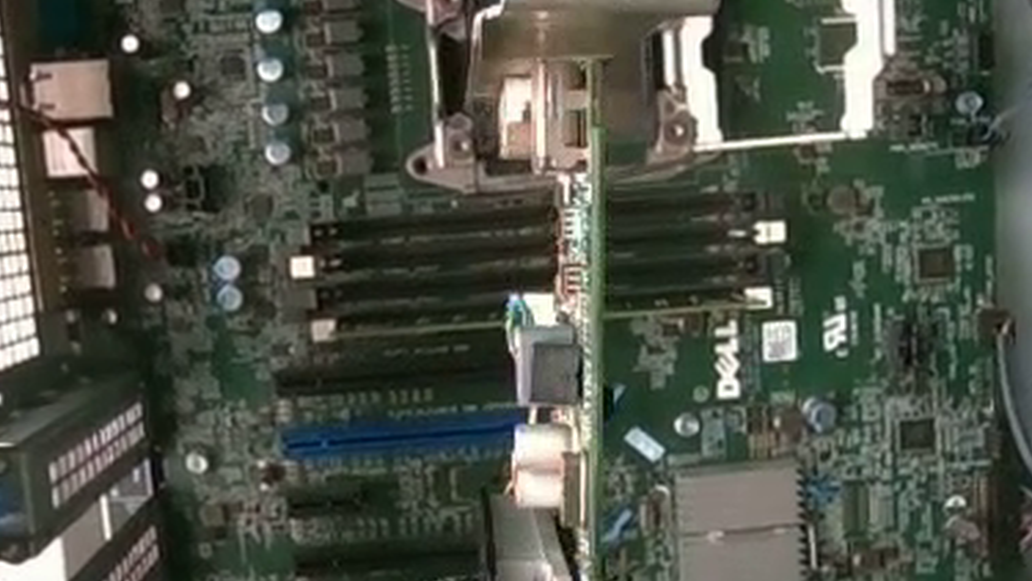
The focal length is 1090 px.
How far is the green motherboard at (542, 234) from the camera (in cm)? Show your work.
Real size: about 27.4 cm
Edges: (157, 253), (992, 214)
Size in the image = sqrt((992 - 157)^2 + (253 - 214)^2) = 836 px
Depth = focal length * real size / size in the image = 1090 * 27.4 / 836 = 35.7 cm
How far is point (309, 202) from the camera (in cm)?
35.4
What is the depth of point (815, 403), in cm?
36.3
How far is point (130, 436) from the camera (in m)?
0.335
